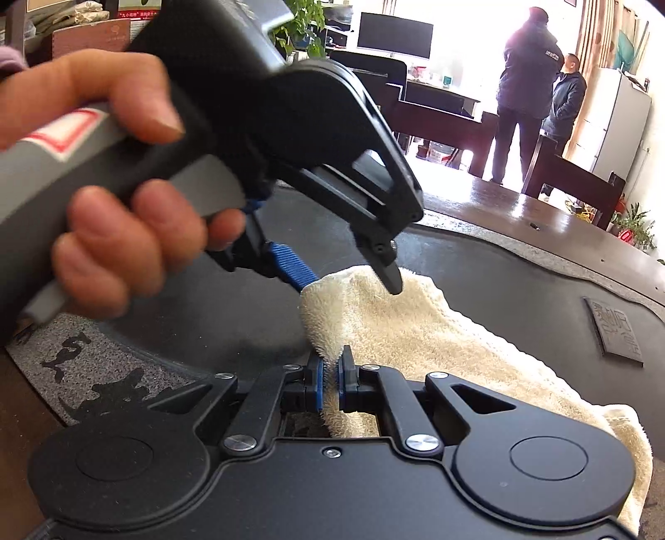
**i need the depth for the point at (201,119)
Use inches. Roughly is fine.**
4

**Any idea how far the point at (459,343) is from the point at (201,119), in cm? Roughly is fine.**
21

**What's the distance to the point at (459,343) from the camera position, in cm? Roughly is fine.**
21

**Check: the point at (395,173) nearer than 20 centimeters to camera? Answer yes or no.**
yes

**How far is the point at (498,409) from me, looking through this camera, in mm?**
69

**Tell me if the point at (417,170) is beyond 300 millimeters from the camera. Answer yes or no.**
yes

